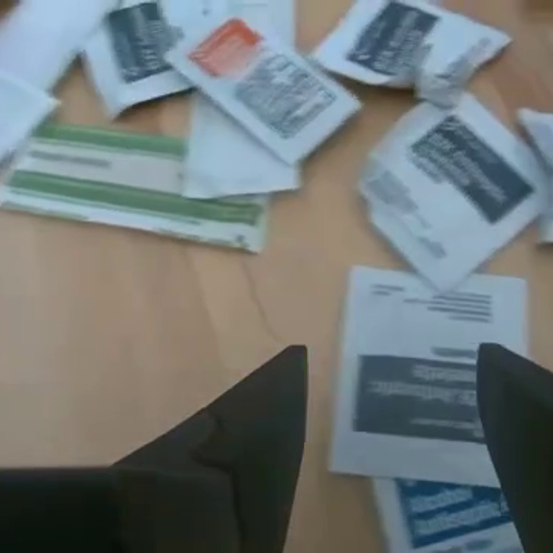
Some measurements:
### If something were placed exactly halfway between the white antiseptic towelette packet seen at (417, 329) and the alcohol pad packet seen at (280, 97), would it appear to the right of the white antiseptic towelette packet seen at (417, 329)?
no

### If a cloth were dragged sideways across the view toward the right, which would be the final one it met, the white antiseptic towelette packet seen at (417, 329) or the alcohol pad packet seen at (280, 97)?
the white antiseptic towelette packet

### Which of the white antiseptic towelette packet seen at (417, 329) or the alcohol pad packet seen at (280, 97) leaves more empty space between itself and the bottom of the image?
the alcohol pad packet

